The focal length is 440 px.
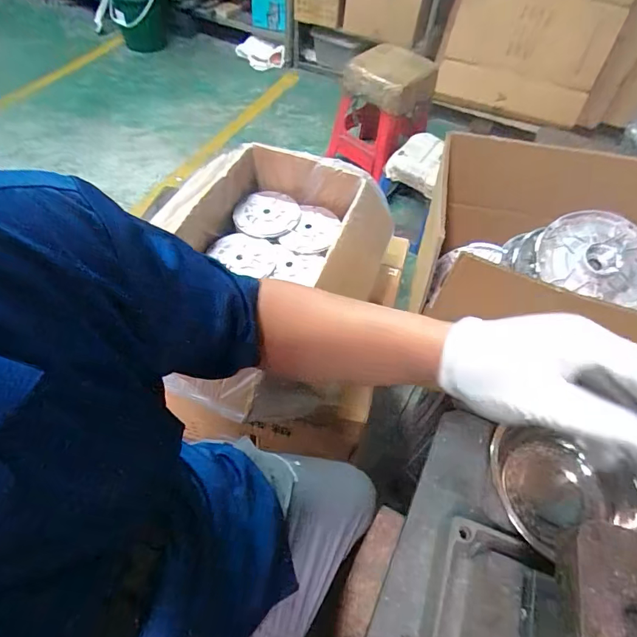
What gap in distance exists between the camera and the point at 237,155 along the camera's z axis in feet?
2.905

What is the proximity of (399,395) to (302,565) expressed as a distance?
840mm

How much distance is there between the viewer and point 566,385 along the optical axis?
25.5 centimetres

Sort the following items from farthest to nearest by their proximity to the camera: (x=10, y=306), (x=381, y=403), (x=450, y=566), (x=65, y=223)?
(x=381, y=403) > (x=450, y=566) > (x=65, y=223) > (x=10, y=306)

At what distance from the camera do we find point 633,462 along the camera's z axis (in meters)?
0.629

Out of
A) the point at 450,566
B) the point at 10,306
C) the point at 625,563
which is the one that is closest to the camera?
the point at 10,306

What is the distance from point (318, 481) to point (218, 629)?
224 millimetres

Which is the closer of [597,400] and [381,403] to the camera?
[597,400]

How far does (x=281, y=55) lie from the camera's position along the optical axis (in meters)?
2.524

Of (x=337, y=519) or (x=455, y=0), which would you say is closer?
(x=337, y=519)

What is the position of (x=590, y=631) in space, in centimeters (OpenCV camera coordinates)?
(18.6, 21.4, 30.6)

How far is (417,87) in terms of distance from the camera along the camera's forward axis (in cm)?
171.9

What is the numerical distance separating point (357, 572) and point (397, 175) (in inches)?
52.01

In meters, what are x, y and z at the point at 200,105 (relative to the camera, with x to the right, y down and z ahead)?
(-0.634, -1.141, 2.314)

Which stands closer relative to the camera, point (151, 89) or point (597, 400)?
point (597, 400)

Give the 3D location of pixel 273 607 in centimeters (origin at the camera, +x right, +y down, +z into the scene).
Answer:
(-5.7, 36.4, 55.0)

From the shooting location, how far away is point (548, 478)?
2.199 feet

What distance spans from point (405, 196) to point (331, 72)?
108.2cm

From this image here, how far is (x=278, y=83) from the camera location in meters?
2.418

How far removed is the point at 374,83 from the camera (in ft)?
5.588

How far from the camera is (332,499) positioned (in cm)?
62.7

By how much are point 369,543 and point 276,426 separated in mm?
294

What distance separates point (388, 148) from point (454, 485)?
1.729m
